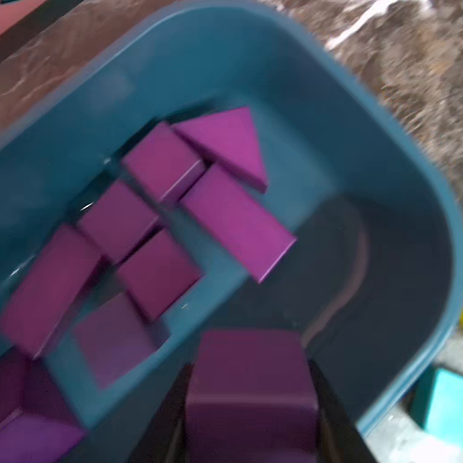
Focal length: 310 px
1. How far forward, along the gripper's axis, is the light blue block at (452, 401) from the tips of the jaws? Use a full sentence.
Ignoring sideways offset, the light blue block at (452, 401) is ahead of the fingertips along the tool axis by 0.032 meters.
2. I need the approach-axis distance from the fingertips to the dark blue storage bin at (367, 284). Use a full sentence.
The dark blue storage bin at (367, 284) lies ahead of the gripper tips, along the gripper axis, by 0.063 meters.
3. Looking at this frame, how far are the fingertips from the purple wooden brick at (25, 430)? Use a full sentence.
The distance from the fingertips to the purple wooden brick at (25, 430) is 0.120 meters.
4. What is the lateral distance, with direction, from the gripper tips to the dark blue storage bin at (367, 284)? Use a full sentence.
The side offset from the fingertips to the dark blue storage bin at (367, 284) works out to 0.062 meters right.
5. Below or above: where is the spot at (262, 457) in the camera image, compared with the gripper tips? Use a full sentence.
The spot at (262, 457) appears below the gripper tips in the camera image.
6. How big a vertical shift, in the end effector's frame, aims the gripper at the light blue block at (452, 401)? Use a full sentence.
The TCP, moving up or down in the tool frame to center on the light blue block at (452, 401), needs to go 0.063 meters down.
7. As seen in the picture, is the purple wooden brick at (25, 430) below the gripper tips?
Yes.
